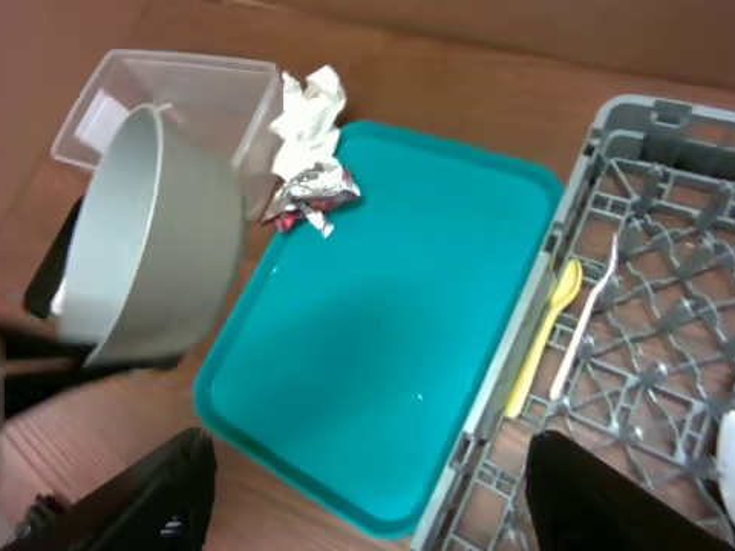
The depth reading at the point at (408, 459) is 19.1 inches.
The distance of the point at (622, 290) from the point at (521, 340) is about 5.1 inches.
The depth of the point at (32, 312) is 27.2 inches.
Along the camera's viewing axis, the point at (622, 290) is 18.4 inches out.
